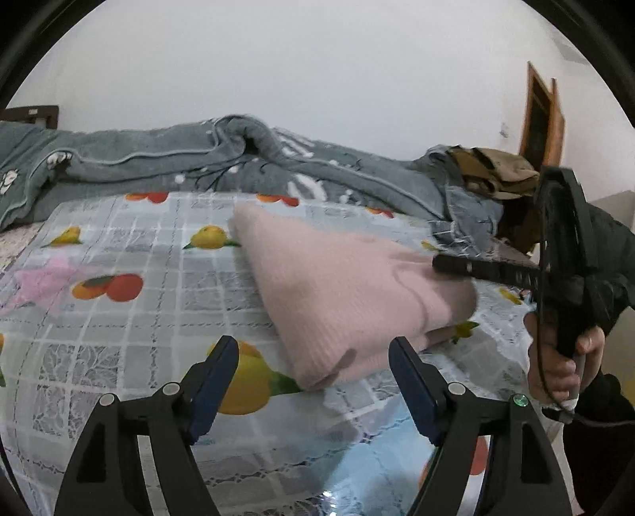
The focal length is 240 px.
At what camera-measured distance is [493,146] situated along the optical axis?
100.2 cm

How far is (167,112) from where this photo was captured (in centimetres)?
60.0

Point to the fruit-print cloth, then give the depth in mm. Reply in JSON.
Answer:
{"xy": [131, 330], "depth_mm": 145}

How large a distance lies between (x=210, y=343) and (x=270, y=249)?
109mm

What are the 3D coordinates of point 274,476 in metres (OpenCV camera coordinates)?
(-0.021, 0.107, 0.097)

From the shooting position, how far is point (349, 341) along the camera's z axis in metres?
0.141

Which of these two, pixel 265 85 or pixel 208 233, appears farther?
pixel 265 85

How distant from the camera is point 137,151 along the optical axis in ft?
1.138

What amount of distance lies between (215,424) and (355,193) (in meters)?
0.542

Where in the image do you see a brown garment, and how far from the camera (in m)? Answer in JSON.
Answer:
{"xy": [500, 171], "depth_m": 0.565}

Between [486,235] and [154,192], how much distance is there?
892mm

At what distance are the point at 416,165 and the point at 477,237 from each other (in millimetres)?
403

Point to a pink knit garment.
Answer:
(341,290)

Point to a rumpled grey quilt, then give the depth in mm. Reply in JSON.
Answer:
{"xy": [206, 159], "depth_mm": 416}

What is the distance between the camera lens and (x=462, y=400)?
0.203 ft

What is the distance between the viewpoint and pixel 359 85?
731mm

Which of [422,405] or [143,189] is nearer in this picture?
[422,405]

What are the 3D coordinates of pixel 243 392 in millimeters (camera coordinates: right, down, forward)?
(-44, 72, 135)

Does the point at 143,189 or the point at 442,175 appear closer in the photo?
the point at 143,189

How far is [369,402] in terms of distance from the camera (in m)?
0.149

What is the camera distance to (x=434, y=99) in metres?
0.811
